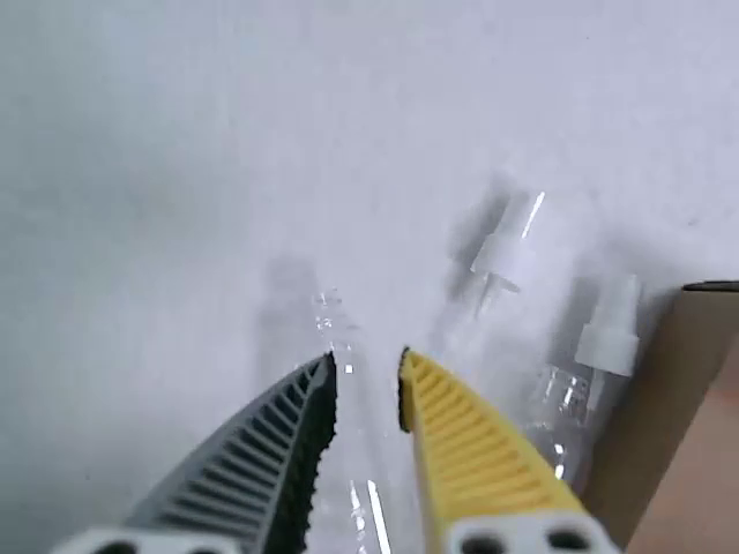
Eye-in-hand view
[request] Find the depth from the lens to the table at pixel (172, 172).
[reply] ~0.231 m
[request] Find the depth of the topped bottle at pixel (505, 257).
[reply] ~0.235 m
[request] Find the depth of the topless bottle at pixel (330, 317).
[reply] ~0.230 m
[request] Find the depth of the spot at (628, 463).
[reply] ~0.210 m
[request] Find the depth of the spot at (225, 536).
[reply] ~0.077 m
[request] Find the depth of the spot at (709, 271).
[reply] ~0.239 m
